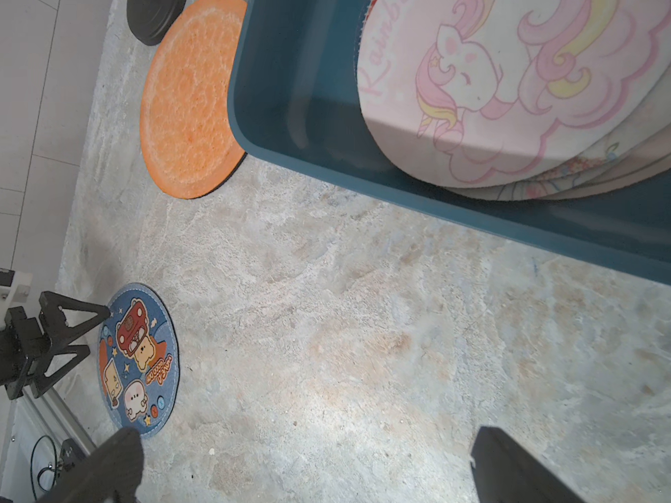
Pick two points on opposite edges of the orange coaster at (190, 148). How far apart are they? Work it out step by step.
Physical span ≈ 22.0 cm
Edges: (191, 198), (194, 3)
Apparent span = √((194 - 191)² + (198 - 3)²) = 195 px
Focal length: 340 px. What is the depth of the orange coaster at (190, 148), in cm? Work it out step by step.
Depth = focal length × physical span / apparent span = 340 × 22.0 / 195 = 38.4 cm
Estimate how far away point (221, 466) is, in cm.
35.8
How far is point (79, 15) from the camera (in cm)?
56.6
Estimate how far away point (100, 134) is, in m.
0.532
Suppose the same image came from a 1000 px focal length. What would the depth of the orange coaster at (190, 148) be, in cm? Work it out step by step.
Depth = focal length × physical span / apparent span = 1000 × 22.0 / 195 = 112.8 cm
